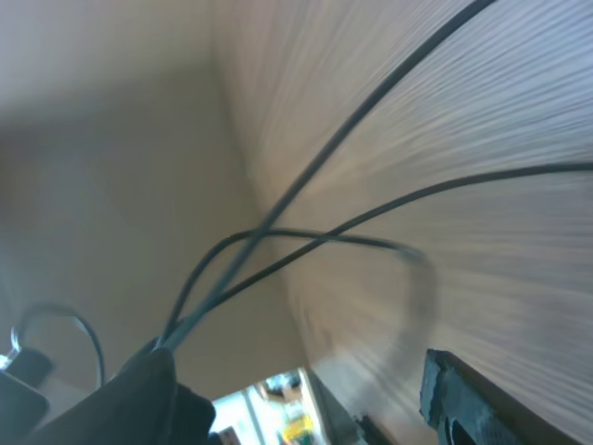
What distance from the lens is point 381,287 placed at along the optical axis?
1.262 ft

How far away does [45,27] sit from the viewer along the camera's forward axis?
65.0 centimetres

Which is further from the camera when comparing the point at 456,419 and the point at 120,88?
the point at 120,88

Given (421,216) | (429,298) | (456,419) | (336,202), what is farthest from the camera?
(336,202)

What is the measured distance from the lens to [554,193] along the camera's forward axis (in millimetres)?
166

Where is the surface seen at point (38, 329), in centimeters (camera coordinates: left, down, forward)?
(57.5, 23.9, 90.1)

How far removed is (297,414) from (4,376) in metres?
2.157

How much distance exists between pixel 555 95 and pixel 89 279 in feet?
3.181

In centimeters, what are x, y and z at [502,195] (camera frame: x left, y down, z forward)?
(-10.2, -1.3, 19.5)

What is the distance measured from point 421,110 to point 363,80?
2.73 inches

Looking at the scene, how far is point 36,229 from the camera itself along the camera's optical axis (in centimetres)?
90.2

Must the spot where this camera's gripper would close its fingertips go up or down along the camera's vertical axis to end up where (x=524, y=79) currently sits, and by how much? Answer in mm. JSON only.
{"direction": "up", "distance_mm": 94}

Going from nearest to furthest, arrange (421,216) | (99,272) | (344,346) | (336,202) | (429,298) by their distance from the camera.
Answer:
(421,216) → (429,298) → (336,202) → (344,346) → (99,272)

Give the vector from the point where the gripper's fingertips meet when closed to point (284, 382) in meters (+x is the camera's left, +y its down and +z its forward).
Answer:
(0.063, 0.826, 2.060)

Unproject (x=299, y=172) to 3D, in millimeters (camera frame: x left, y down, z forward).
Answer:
(-5, -66, 527)

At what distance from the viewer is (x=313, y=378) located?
6.646ft

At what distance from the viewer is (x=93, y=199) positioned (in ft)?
3.031

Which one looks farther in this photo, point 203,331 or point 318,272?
point 203,331

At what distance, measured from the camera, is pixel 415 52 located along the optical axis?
0.224m

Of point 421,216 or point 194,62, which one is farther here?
point 194,62

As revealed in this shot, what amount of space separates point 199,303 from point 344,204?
0.653m

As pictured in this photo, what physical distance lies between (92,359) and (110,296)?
14.8 cm

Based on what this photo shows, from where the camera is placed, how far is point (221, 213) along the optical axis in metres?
0.977

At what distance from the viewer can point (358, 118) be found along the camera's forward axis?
317 millimetres

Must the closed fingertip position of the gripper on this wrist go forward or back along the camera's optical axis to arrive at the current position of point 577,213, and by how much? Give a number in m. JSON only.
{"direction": "forward", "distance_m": 0.064}

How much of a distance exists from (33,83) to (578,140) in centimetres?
93.8

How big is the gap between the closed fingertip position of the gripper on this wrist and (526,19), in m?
0.155
